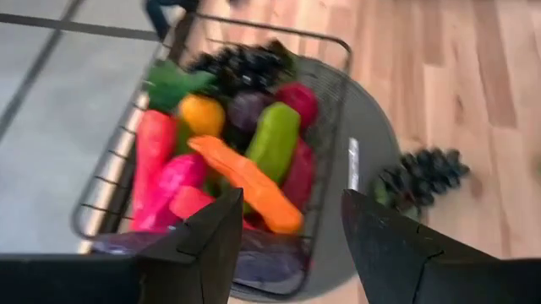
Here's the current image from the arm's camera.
how far away is the red pepper at 156,132 from the camera in this shot Answer: 287 mm
How much do the fingers need to go left or right to get in line with the red pepper at 156,132? Answer: left: 132 mm
